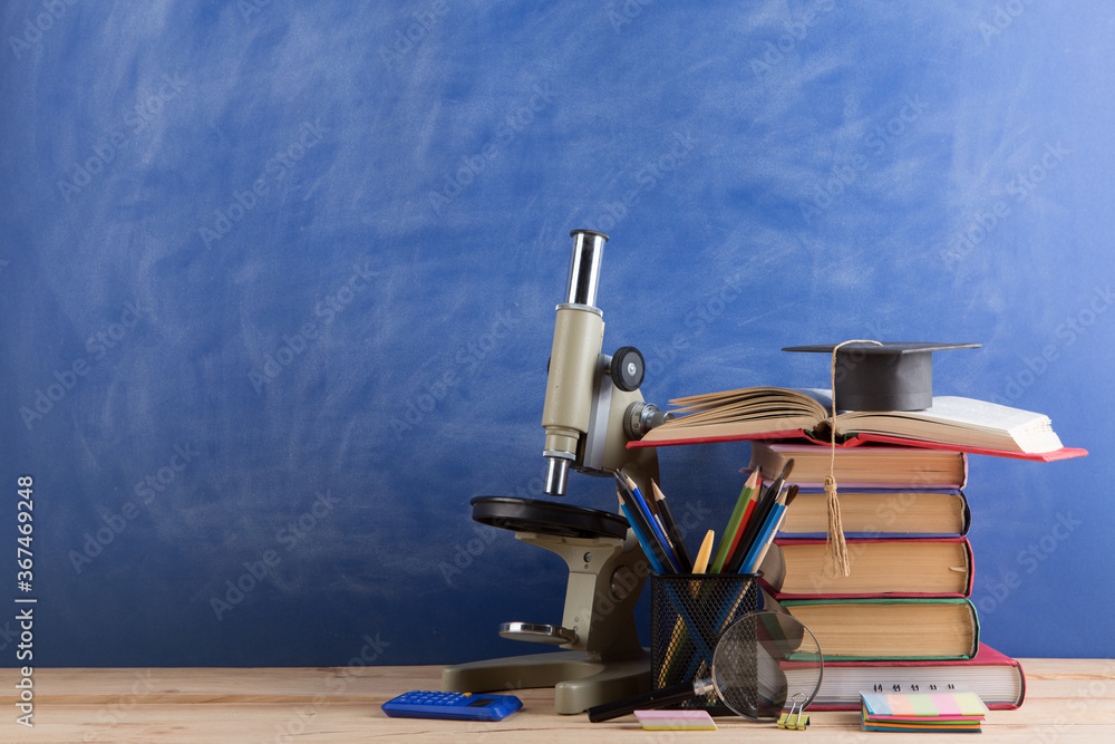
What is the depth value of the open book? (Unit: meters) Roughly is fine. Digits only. 0.77
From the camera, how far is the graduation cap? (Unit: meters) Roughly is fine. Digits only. 0.78
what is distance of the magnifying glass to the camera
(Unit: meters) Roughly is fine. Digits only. 0.75
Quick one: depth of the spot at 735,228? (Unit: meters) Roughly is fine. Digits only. 0.99
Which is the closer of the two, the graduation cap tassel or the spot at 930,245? graduation cap tassel
